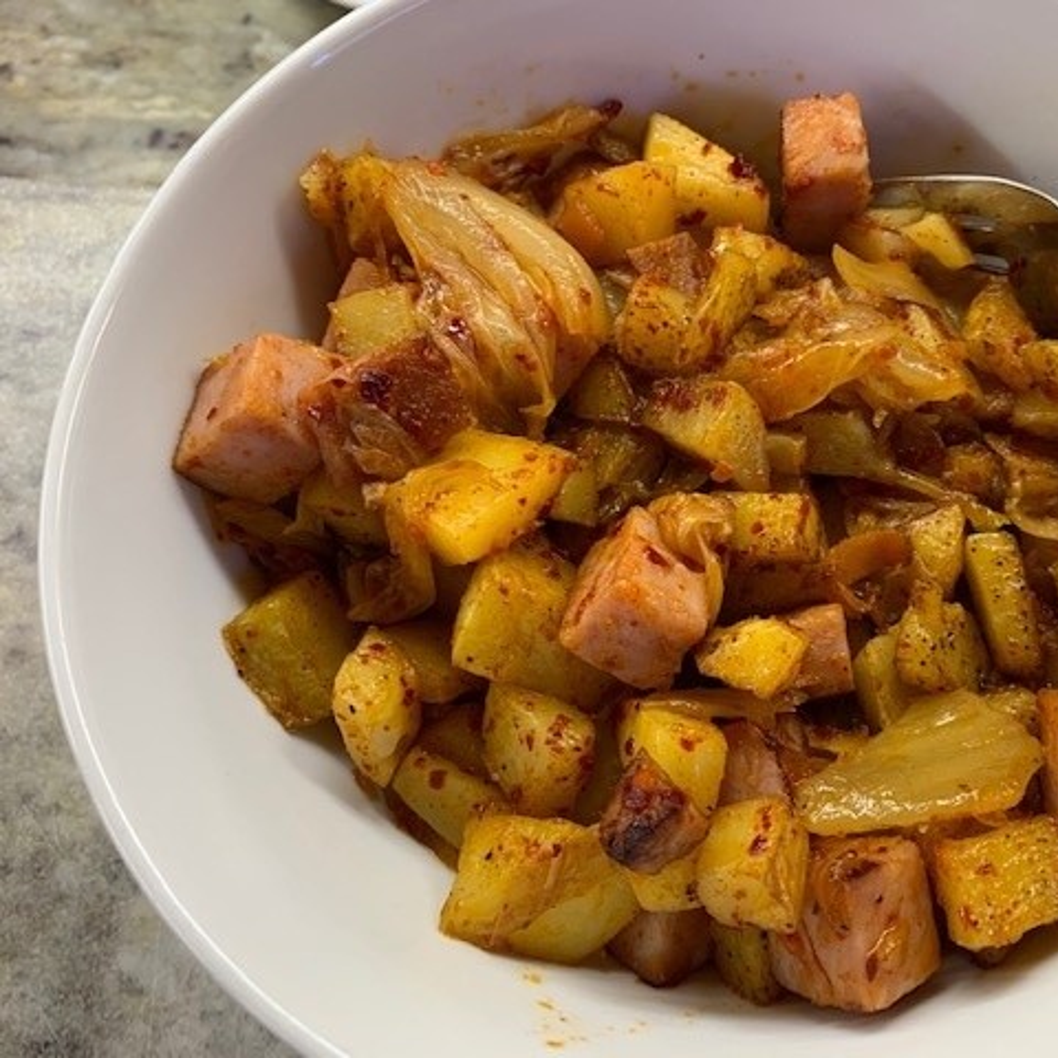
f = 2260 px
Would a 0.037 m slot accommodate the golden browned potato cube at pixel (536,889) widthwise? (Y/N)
Y

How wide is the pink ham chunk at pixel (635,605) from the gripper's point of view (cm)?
2 cm

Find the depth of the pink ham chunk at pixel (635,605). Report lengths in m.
0.32 m

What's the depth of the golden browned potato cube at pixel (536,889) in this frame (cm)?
32 cm

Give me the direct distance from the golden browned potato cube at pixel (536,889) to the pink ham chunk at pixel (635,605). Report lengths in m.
0.04 m

